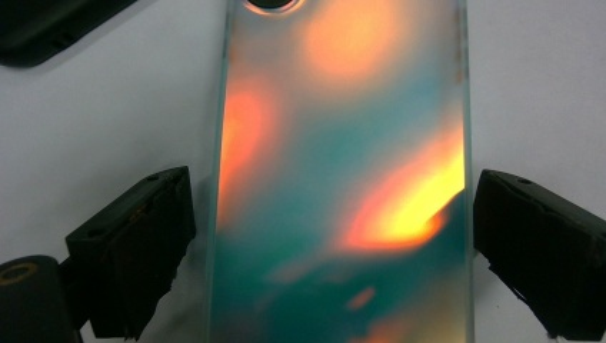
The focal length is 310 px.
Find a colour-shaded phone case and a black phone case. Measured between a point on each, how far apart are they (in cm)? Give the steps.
Colour-shaded phone case: at (342, 242), depth ≈ 8.4 cm
Black phone case: at (43, 25), depth ≈ 9.7 cm
Difference across the image ≈ 11.2 cm
Depth difference = 9.7 - 8.4 = 1.3 cm
Total distance = √(difference across the image² + depth difference²) = √(11.2² + 1.3²) = 11.3 cm
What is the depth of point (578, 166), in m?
0.099
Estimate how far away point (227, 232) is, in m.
0.085
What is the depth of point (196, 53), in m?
0.103
